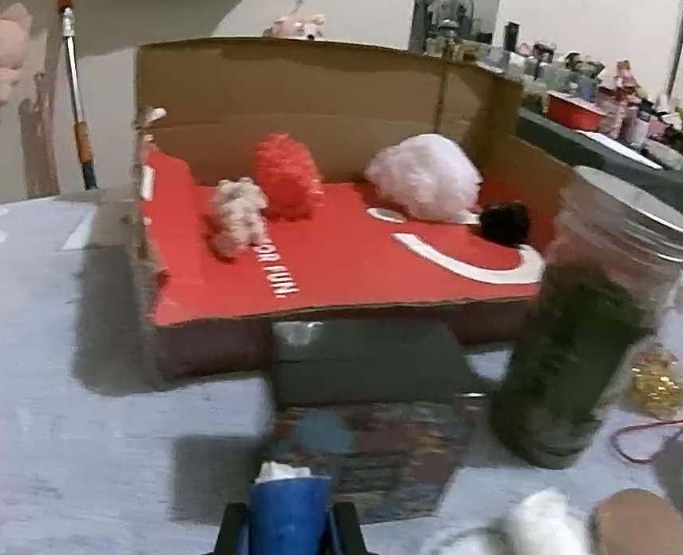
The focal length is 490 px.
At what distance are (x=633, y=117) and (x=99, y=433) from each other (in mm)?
1612

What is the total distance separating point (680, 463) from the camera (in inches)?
8.47

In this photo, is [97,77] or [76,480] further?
[97,77]

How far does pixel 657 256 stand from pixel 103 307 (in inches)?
10.59

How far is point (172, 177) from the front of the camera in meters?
0.36

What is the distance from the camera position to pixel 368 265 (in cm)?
32.7

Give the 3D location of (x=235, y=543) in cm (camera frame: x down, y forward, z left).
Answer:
(5.4, 8.8, 2.1)

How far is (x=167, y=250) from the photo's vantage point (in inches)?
10.49

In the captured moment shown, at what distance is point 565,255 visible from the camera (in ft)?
0.59

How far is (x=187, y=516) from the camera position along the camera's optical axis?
0.503ft

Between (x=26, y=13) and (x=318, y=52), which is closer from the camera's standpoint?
(x=318, y=52)

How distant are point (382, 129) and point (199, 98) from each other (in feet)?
0.56

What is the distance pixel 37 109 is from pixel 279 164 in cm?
99.1

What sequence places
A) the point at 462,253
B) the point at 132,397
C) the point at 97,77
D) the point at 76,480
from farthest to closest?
the point at 97,77 → the point at 462,253 → the point at 132,397 → the point at 76,480

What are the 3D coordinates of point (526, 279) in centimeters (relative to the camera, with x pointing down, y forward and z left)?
(-0.4, 35.6, -14.0)

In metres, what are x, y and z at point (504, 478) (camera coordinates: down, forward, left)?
(0.084, 0.193, -0.073)

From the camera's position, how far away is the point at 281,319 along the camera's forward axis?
0.20 meters

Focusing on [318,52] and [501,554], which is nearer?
[501,554]

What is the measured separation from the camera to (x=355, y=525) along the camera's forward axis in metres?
0.10

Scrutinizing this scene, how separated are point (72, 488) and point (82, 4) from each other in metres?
1.20

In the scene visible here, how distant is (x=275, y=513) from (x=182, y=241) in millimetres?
217

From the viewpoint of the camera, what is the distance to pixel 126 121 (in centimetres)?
113.3

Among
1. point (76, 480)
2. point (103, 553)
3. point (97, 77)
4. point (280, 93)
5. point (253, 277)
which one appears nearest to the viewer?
point (103, 553)
